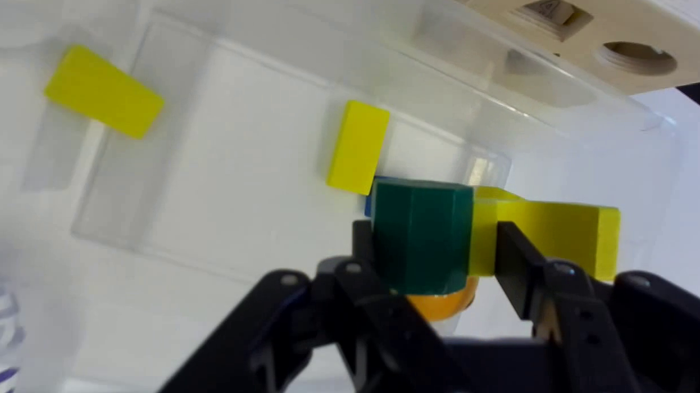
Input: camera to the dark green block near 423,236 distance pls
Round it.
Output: 15 cm
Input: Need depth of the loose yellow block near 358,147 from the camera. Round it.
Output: 28 cm
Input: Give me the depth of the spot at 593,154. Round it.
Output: 35 cm
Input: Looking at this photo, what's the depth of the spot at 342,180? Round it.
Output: 28 cm
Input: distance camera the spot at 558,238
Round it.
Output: 17 cm
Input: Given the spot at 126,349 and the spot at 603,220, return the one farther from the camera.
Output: the spot at 126,349
